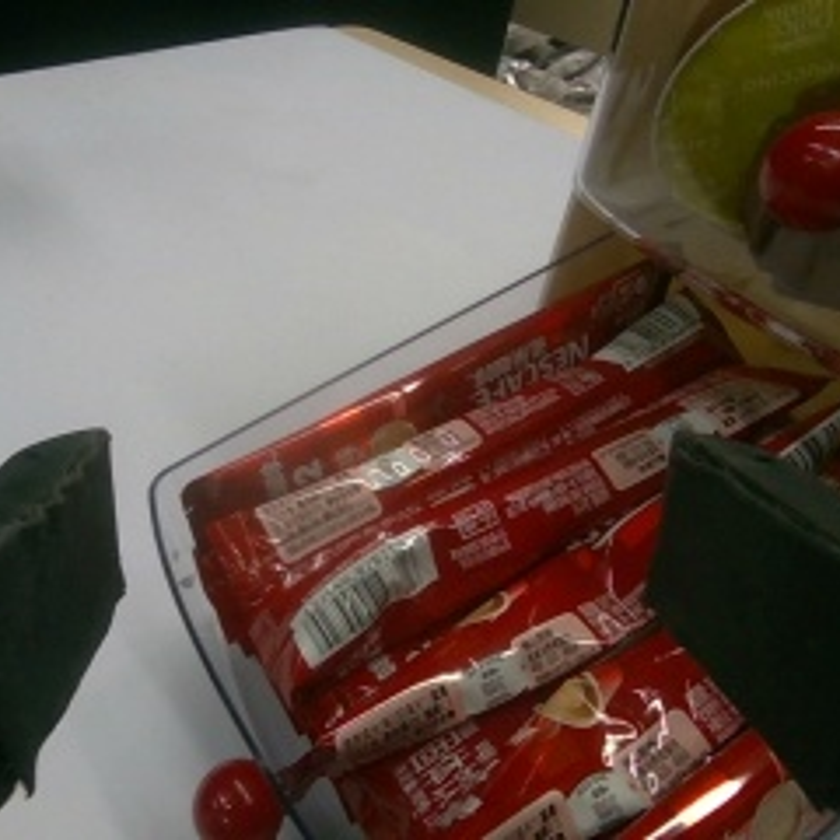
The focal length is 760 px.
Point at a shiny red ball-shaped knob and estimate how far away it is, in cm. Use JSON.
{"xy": [827, 173], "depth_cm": 11.1}
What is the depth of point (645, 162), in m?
0.16
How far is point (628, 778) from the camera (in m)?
0.13
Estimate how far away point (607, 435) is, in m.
0.17
